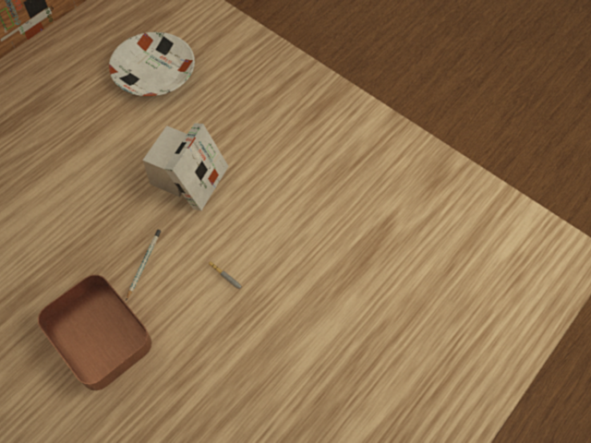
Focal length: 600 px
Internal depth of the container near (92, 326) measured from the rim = 4.0 cm
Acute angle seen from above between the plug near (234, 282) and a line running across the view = 39°
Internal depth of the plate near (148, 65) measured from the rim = 1.8 cm
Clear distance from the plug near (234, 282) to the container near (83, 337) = 15.1 cm
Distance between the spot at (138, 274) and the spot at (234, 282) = 16.4 cm
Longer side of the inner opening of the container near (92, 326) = 15.3 cm
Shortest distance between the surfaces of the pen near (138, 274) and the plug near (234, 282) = 10.2 cm
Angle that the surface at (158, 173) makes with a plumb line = 0°
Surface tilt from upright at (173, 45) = 59°
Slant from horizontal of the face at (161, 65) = 0°
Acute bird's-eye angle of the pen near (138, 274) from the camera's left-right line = 73°
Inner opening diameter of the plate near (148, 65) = 16.8 cm
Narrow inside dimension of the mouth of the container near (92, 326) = 12.1 cm
